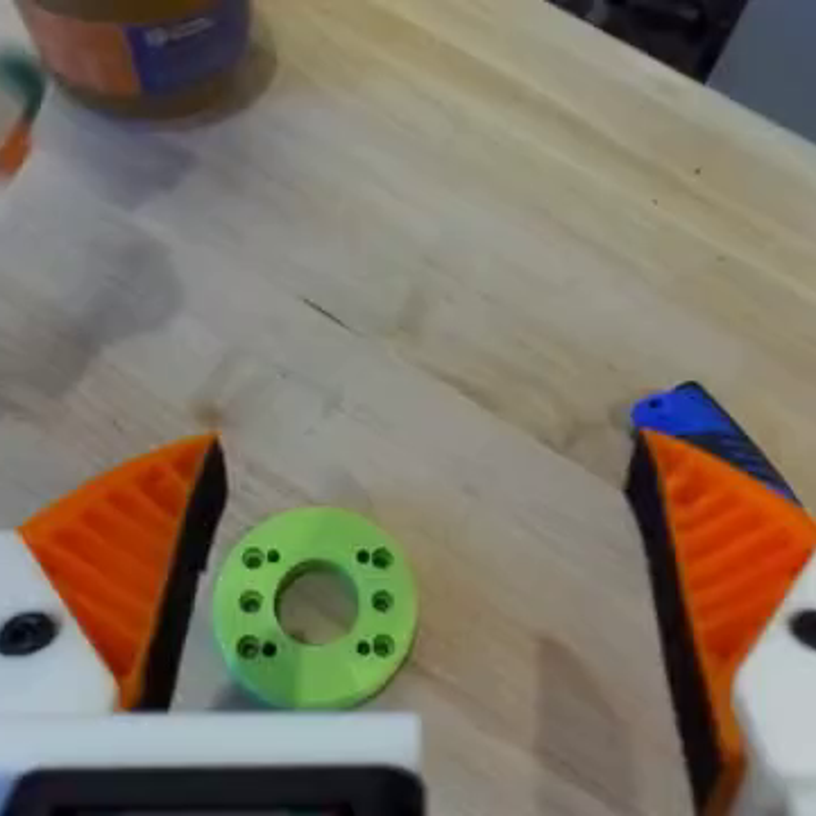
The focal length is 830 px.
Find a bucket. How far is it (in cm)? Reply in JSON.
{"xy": [139, 55], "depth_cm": 43.9}
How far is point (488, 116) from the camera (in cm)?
53.6
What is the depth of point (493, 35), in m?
0.572
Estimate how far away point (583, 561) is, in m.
0.410
